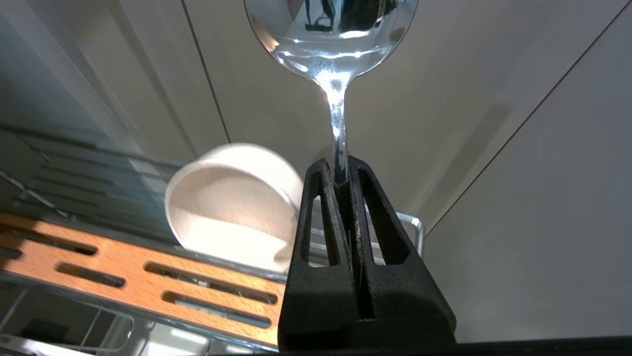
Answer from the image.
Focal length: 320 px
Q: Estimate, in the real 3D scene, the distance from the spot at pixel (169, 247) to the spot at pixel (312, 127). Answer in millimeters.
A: Around 201 mm
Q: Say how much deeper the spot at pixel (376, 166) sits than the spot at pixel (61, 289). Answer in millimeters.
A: Around 143 mm
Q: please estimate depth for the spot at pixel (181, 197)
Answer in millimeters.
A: Around 283 mm
